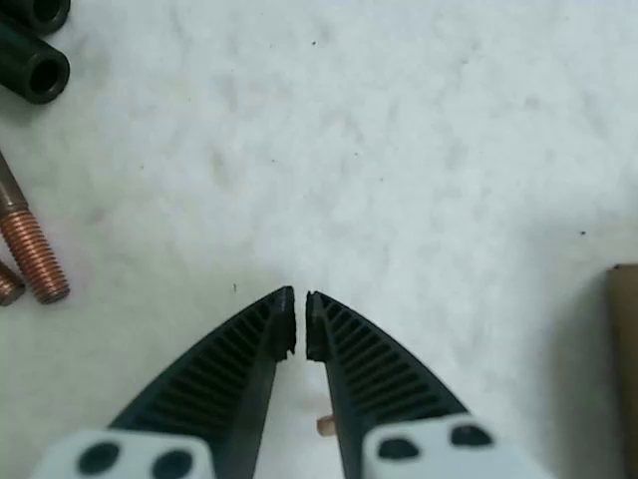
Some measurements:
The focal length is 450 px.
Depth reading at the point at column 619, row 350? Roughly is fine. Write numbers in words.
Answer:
One hundred fifty-two millimetres
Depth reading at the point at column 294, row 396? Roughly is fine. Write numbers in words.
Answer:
One hundred forty-six millimetres
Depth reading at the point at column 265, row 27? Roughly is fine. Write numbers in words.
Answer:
One hundred fifty-nine millimetres
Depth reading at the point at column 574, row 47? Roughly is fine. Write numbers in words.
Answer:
One hundred sixty-six millimetres
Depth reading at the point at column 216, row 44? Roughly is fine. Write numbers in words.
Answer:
One hundred fifty-seven millimetres
